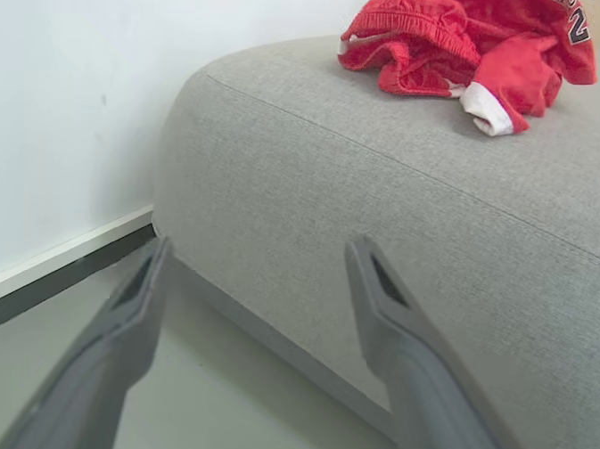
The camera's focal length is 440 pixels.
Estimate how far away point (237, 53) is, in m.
0.49
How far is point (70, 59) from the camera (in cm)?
44.7
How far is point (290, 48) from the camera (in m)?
0.49
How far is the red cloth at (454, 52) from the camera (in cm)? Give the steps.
Physical span: about 22.2 cm
Opposite edges: (342, 65), (588, 38)
Apparent span = sqrt((588 - 342)^2 + (65 - 38)^2) = 247 px
Distance = focal length * physical span / apparent span = 440 * 22.2 / 247 = 39.5 cm
